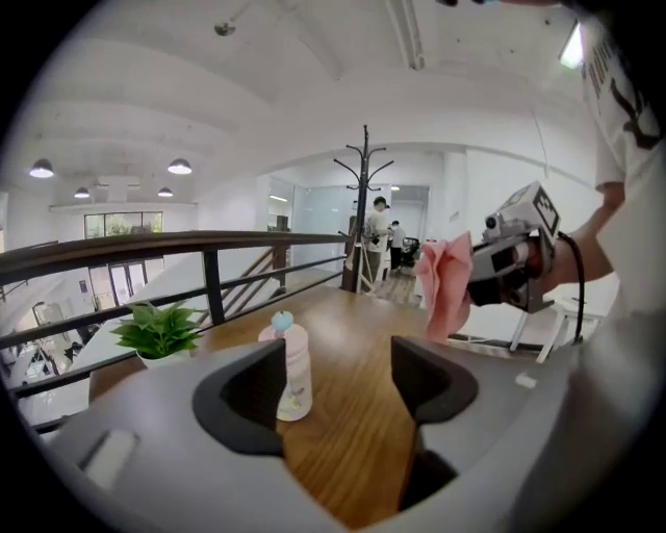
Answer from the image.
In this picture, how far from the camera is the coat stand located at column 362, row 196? Approx. 3 feet
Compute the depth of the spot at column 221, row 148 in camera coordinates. Approx. 10 feet
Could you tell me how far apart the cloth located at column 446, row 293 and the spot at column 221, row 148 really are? Approx. 18 feet
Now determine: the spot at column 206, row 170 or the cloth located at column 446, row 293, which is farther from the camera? The spot at column 206, row 170
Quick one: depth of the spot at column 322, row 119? Approx. 6 feet
